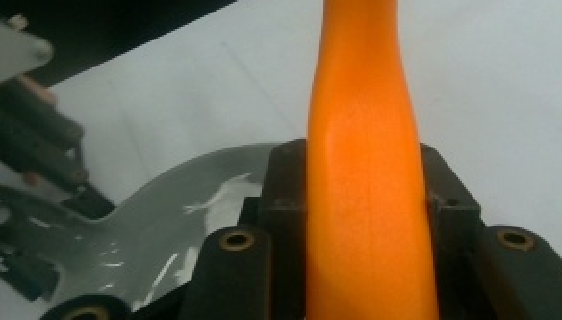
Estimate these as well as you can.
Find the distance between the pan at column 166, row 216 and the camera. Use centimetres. 22.6 cm
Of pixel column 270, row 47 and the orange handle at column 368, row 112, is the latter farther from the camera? no
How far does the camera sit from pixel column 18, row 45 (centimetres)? 15.3 cm
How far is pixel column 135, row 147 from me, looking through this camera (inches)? 11.4 in
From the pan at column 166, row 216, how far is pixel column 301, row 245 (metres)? 0.161 m
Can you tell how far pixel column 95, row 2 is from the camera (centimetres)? 36.3 cm
